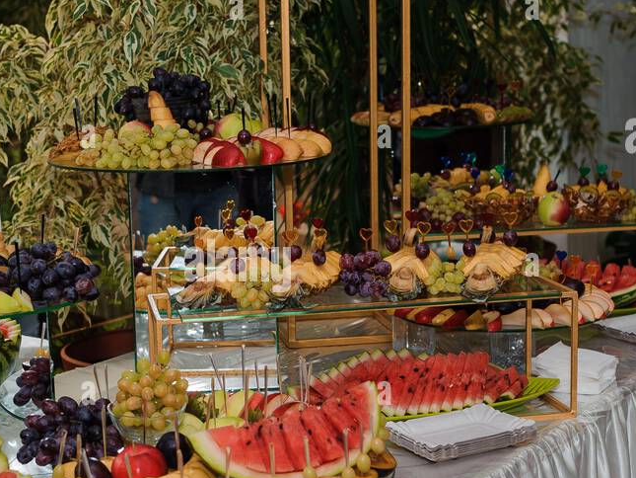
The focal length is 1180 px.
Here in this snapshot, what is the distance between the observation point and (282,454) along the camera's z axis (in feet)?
5.22

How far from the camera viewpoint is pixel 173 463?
166cm

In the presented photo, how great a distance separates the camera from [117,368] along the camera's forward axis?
104 inches

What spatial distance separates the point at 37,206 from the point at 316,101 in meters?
1.06

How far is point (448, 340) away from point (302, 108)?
178 centimetres

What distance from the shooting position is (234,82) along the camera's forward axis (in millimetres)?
3757

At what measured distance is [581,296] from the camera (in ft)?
8.88

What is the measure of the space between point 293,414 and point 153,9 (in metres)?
2.20

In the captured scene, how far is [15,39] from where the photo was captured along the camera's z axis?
376 centimetres

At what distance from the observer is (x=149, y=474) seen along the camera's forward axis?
5.25 ft

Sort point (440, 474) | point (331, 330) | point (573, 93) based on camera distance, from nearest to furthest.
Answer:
point (440, 474)
point (331, 330)
point (573, 93)

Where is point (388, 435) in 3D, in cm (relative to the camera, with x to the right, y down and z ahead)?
(12, 34, 201)

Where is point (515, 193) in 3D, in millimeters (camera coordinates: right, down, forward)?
(477, -110, 2911)

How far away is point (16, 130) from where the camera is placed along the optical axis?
12.4 ft

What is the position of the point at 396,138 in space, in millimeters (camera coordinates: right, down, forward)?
(260, -330, 3959)

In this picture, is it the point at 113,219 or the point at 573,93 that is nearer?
the point at 113,219

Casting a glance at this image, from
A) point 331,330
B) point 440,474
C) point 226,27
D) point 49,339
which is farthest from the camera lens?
point 226,27

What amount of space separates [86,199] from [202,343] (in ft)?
5.28

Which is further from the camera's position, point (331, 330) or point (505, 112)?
point (505, 112)

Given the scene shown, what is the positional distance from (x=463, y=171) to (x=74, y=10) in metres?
1.26

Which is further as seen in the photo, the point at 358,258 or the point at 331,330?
the point at 331,330

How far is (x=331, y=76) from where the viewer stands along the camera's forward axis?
402 cm

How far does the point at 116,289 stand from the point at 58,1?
1.01 metres
